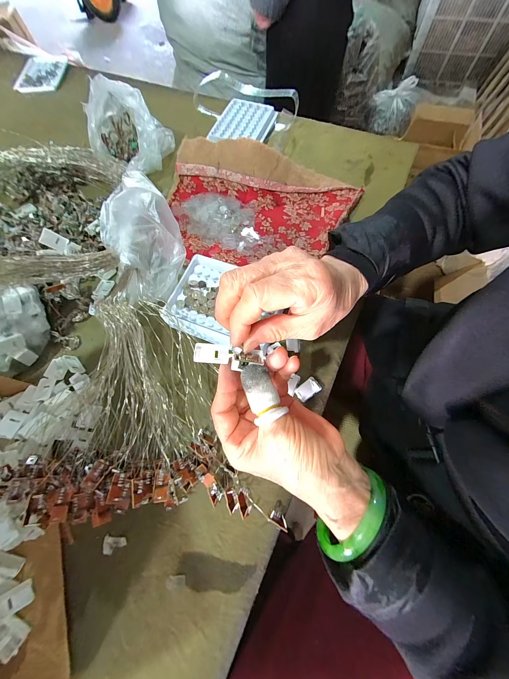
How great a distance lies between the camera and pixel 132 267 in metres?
0.296

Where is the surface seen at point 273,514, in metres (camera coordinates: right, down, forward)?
(0.018, 0.165, 0.229)

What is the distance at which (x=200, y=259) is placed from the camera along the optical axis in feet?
1.042

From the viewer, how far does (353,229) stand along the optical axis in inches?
9.72

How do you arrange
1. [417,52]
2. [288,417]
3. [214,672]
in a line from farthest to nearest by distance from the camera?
[417,52] → [214,672] → [288,417]

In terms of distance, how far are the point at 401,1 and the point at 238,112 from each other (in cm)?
245.5

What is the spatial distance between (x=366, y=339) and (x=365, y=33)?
154.3cm

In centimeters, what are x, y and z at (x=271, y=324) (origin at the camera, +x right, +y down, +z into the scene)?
(1.3, -1.1, 18.3)

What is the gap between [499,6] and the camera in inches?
56.46

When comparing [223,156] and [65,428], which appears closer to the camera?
[65,428]

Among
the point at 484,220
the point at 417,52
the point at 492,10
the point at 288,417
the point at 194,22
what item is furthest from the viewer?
the point at 417,52

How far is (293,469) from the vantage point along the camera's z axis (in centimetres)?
17.1

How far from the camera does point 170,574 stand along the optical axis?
225mm

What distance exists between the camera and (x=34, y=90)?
1.770ft

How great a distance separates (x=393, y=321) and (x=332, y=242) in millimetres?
187

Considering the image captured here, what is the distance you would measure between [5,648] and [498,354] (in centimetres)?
41.6

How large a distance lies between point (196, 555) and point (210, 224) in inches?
15.66

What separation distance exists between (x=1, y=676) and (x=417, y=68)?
3114 mm

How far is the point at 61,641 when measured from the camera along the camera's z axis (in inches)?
8.04

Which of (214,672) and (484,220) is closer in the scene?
(214,672)

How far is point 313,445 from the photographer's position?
17.4 cm

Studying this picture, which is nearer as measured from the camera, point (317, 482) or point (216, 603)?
point (317, 482)

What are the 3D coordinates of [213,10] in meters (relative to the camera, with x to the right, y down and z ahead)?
(-0.166, -1.318, 0.976)
